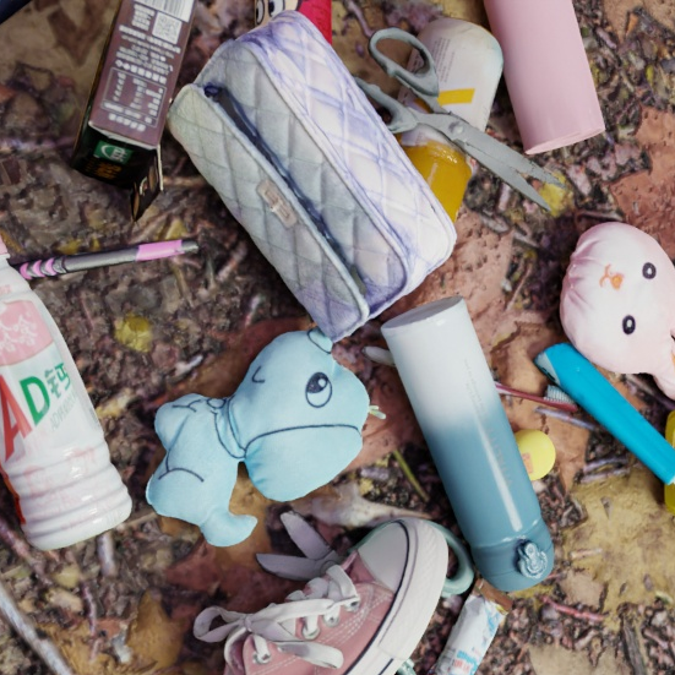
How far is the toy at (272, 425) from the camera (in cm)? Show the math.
Edges: (154, 511), (355, 375)
Physical size parallel to the image plane ≈ 16.8 cm
Size in the image = √((355 - 154)² + (511 - 375)²) = 243 px
Focal length ≈ 1120 px
Depth = focal length · physical size / size in the image = 1120 · 16.8 / 243 = 77.4 cm
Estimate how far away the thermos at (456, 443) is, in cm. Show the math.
Edges: (419, 306), (526, 589)
Physical size parallel to the image plane ≈ 22.3 cm
Size in the image = √((526 - 419)² + (589 - 306)²) = 303 px
Depth = focal length · physical size / size in the image = 1120 · 22.3 / 303 = 82.4 cm
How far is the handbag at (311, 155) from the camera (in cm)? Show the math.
Edges: (220, 46), (407, 294)
Physical size parallel to the image plane ≈ 20.4 cm
Size in the image = √((407 - 220)² + (294 - 46)²) = 311 px
Depth = focal length · physical size / size in the image = 1120 · 20.4 / 311 = 73.5 cm
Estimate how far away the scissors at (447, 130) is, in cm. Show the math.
Edges: (459, 21), (545, 210)
Physical size parallel to the image plane ≈ 14.4 cm
Size in the image = √((545 - 459)² + (210 - 21)²) = 208 px
Depth = focal length · physical size / size in the image = 1120 · 14.4 / 208 = 77.5 cm
